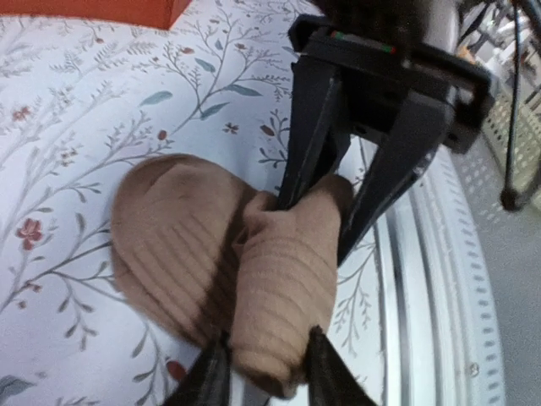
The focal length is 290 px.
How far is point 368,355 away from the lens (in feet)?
0.42

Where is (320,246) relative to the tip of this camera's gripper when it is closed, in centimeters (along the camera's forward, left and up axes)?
(0.8, -1.9, 3.5)

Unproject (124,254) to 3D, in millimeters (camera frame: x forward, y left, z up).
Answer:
(108, 59, -23)

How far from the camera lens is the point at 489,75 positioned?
0.09 metres

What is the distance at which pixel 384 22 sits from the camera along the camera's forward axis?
0.334 ft

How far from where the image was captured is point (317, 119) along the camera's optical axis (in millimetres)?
113

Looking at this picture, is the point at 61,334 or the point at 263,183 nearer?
the point at 61,334

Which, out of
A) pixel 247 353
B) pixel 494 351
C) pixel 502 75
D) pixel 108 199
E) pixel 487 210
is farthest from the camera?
pixel 502 75

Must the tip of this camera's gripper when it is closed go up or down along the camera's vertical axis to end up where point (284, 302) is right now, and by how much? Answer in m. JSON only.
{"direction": "up", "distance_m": 0.020}

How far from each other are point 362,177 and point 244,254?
4.99 inches

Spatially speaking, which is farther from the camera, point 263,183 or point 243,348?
point 263,183

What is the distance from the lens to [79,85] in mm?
158

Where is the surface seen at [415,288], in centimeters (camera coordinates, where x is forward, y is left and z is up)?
(16.1, -9.3, -5.6)

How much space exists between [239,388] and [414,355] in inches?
4.01

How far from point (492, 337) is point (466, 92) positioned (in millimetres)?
187

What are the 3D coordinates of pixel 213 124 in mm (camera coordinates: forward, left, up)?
(177, 35, 47)

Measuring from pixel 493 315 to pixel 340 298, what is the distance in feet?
0.50

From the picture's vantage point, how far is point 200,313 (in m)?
0.11

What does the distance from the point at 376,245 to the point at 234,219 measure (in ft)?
0.31

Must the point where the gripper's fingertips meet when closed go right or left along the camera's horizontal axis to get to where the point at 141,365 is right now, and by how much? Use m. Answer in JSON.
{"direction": "left", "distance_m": 0.050}

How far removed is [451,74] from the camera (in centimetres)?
9.5

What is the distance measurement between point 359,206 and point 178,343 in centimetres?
9.1

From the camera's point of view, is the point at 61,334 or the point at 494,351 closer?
the point at 61,334

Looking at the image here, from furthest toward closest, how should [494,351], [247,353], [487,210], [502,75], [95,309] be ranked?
1. [502,75]
2. [487,210]
3. [494,351]
4. [95,309]
5. [247,353]

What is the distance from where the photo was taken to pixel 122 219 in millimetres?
114

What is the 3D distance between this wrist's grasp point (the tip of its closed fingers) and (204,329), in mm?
28

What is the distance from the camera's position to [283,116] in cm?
20.7
